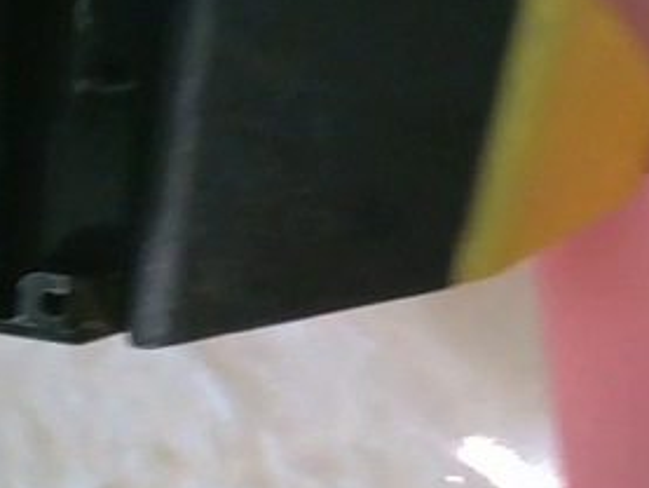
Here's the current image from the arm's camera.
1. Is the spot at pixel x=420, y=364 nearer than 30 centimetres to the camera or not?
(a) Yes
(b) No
(a) Yes
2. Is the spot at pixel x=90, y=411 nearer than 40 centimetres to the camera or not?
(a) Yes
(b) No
(a) Yes
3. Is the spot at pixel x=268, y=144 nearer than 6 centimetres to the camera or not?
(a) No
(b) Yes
(a) No
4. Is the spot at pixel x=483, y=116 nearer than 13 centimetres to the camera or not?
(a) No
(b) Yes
(b) Yes
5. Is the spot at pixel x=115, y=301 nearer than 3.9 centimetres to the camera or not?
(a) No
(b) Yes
(a) No
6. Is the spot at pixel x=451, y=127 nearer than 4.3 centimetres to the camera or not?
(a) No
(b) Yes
(a) No
